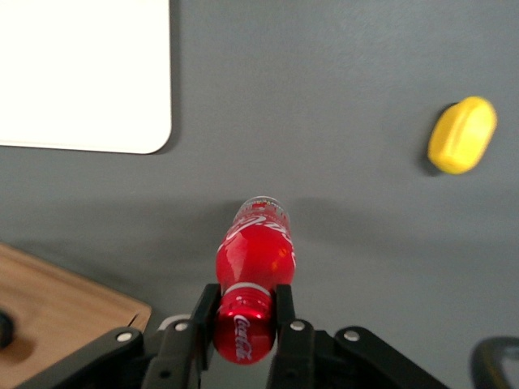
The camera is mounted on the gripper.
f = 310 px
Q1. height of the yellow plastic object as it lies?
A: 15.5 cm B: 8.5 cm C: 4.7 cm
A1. C

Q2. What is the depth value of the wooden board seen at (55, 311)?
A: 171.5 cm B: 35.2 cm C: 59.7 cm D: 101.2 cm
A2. B

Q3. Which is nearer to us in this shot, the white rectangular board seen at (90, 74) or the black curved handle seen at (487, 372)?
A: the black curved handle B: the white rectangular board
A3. B

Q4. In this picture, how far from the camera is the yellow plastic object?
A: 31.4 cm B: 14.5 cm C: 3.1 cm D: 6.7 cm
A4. A

